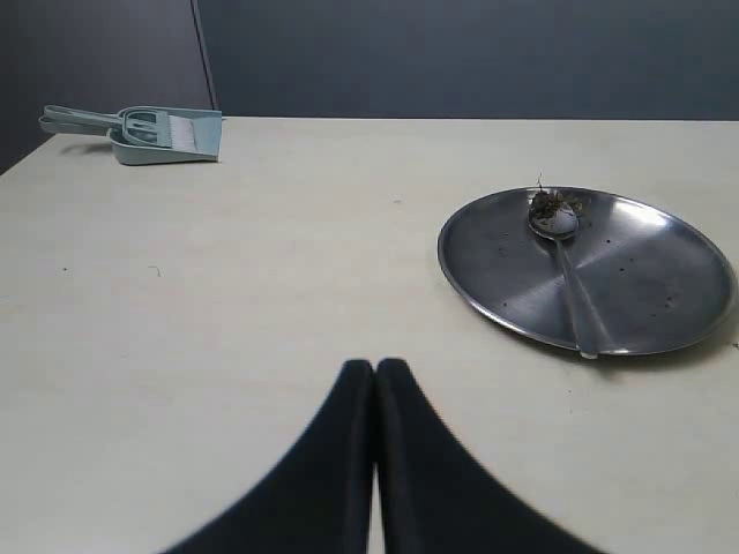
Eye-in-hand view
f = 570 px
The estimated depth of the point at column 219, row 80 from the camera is 39.4 in.
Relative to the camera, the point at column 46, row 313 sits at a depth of 15.8 in.
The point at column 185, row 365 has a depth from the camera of 14.1 in.
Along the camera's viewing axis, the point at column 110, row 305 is 16.1 in out.
